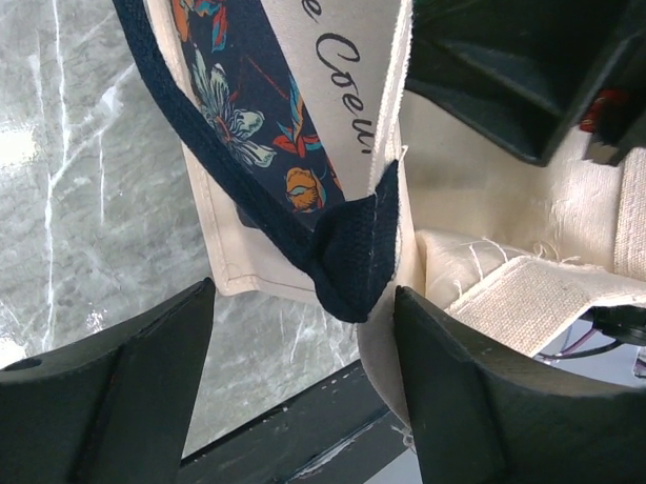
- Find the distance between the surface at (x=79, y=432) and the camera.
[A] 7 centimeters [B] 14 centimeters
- A
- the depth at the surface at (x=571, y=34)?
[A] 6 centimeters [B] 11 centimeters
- B
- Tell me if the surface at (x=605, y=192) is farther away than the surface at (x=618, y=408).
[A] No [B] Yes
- B
